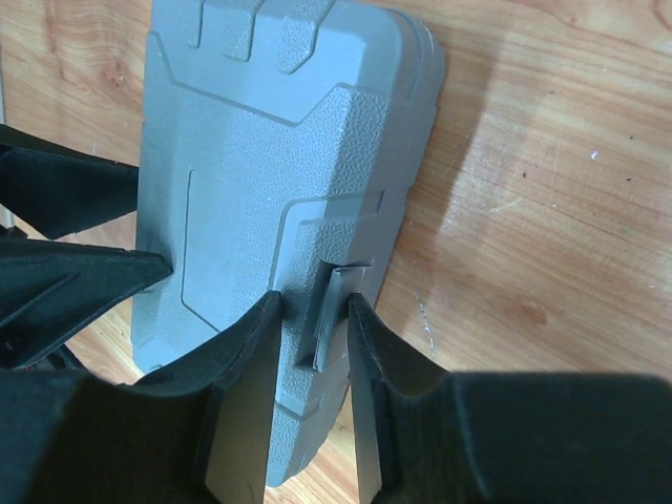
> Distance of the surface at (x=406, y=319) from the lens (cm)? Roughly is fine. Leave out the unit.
18
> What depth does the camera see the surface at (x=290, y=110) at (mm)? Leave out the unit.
128
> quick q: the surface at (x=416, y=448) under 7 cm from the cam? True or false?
true
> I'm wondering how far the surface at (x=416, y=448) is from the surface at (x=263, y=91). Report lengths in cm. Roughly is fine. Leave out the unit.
12
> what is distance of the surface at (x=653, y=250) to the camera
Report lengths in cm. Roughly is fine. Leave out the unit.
12
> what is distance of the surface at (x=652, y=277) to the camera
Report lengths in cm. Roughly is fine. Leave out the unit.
12
